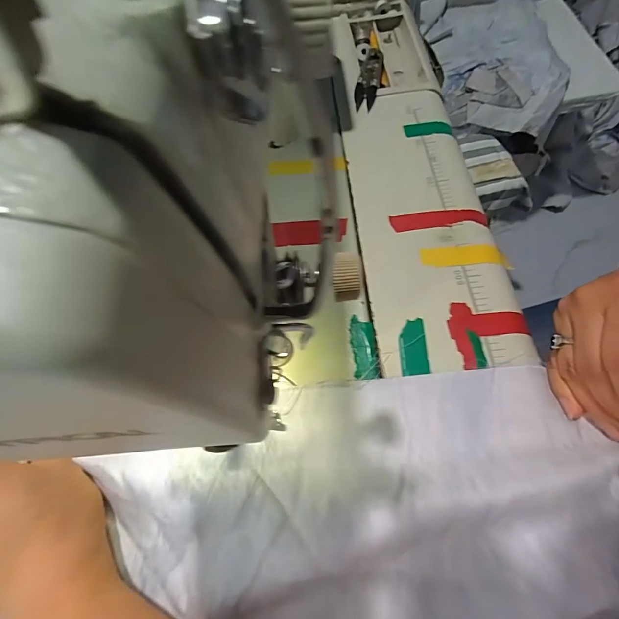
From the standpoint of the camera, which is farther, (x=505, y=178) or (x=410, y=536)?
(x=505, y=178)

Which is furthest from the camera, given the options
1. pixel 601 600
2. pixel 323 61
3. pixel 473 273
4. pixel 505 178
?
pixel 505 178

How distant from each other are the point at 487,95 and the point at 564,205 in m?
0.52

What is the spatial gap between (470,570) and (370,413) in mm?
96

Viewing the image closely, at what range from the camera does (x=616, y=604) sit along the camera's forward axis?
0.537 feet

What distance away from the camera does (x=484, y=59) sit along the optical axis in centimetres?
85.1

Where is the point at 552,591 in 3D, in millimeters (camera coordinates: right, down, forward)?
(121, 140, 173)

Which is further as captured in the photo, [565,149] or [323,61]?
[565,149]

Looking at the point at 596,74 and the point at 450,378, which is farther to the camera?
the point at 596,74

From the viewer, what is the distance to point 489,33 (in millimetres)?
895

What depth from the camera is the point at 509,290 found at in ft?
0.86

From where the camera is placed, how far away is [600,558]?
0.18 metres

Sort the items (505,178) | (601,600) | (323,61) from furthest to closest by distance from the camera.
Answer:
(505,178) > (323,61) > (601,600)

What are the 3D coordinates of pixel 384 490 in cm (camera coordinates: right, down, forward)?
(4.3, 10.4, 20.1)

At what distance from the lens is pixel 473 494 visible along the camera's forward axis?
0.19 metres

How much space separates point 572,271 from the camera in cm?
103.5

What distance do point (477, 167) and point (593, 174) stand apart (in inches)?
27.44

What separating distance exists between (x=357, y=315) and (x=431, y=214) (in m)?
0.12

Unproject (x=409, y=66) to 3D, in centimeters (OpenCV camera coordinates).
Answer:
(11.5, -28.0, 40.3)

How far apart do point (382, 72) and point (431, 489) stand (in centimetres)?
41.8

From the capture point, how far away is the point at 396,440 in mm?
221

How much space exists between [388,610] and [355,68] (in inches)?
20.32

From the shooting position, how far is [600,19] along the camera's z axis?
1158 mm
